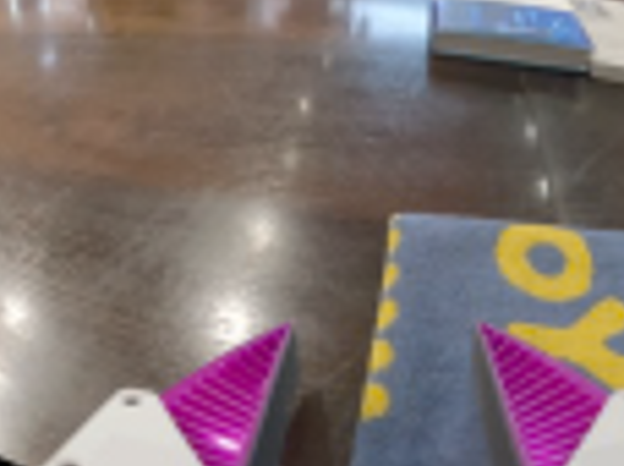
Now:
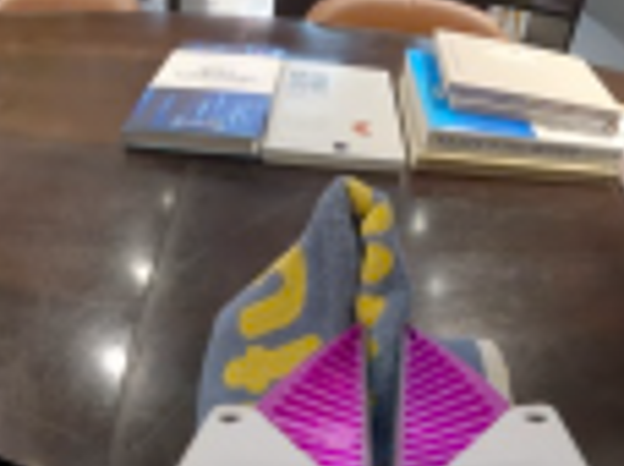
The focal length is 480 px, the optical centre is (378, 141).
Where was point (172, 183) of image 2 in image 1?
[513, 93]
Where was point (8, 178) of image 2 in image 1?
[279, 84]
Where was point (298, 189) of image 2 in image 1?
out of view
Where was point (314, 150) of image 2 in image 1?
out of view
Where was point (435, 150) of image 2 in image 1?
out of view
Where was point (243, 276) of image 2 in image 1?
out of view
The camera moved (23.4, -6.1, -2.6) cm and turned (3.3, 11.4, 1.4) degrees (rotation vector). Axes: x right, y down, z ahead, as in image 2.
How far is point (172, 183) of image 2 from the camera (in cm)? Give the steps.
In image 1: (513, 93)
Lens distortion: too large to triangulate
Depth by eye ≈ 43.7 cm
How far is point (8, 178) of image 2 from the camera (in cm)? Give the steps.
In image 1: (279, 84)
Lens distortion: too large to triangulate
Depth by eye ≈ 38.9 cm
